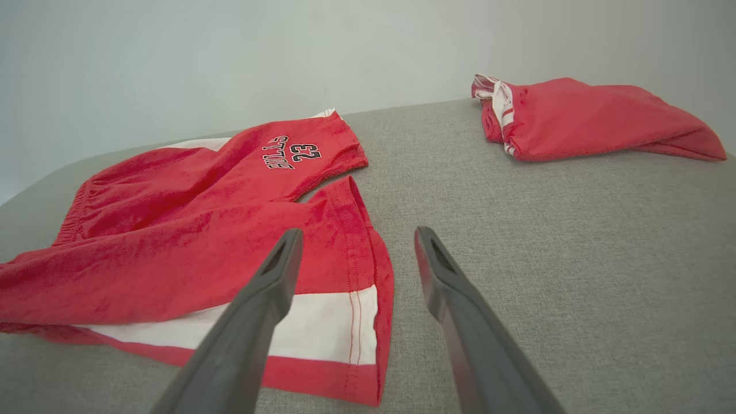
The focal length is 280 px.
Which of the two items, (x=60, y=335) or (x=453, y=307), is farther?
(x=60, y=335)

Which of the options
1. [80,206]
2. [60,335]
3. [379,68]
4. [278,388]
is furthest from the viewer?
[379,68]

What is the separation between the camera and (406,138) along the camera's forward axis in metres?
0.331

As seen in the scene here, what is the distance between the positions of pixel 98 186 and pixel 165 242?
0.143 meters

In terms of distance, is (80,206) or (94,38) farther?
(94,38)

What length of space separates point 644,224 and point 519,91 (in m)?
0.203

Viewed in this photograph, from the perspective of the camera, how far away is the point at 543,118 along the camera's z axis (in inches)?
10.68

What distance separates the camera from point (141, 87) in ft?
2.008

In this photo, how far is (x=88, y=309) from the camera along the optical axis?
0.190 metres

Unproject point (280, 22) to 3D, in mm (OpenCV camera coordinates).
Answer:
(-160, -385, 520)

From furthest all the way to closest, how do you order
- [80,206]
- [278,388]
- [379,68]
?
[379,68]
[80,206]
[278,388]

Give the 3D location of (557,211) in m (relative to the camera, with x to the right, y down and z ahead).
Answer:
(0.148, -0.012, 0.215)

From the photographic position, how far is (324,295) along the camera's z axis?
18.3 cm

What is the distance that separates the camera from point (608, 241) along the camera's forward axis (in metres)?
0.192

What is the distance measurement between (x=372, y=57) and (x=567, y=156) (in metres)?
0.431

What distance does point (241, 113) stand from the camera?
634 mm

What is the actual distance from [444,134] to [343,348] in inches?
10.36

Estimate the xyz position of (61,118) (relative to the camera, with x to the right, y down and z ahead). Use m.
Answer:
(-0.768, -0.274, 0.673)

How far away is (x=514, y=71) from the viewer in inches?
21.10

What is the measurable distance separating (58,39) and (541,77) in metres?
1.008

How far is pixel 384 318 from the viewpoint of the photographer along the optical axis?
0.173 m

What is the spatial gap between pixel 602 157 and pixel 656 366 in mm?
194

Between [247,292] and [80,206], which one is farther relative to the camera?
[80,206]
